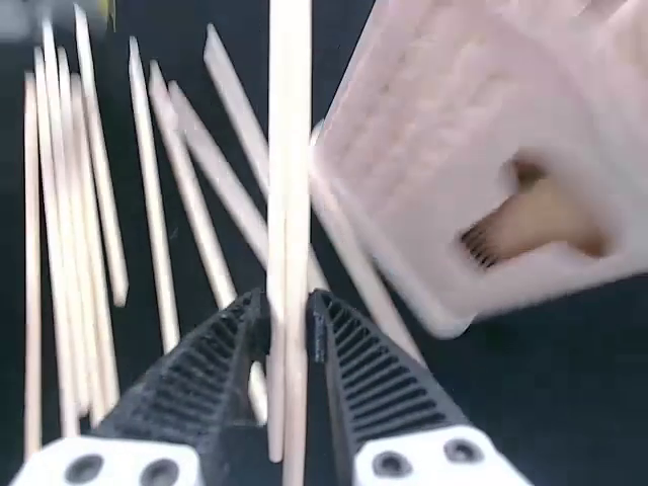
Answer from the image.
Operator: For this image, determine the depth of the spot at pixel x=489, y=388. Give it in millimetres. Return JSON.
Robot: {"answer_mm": 256}
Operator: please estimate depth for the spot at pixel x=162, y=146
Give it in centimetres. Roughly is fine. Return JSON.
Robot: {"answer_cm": 25}
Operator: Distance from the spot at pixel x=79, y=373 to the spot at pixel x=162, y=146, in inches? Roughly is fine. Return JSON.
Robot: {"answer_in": 5}
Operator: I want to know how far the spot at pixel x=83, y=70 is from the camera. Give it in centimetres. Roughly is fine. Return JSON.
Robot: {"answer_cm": 25}
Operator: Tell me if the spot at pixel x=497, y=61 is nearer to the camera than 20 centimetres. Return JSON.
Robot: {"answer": true}
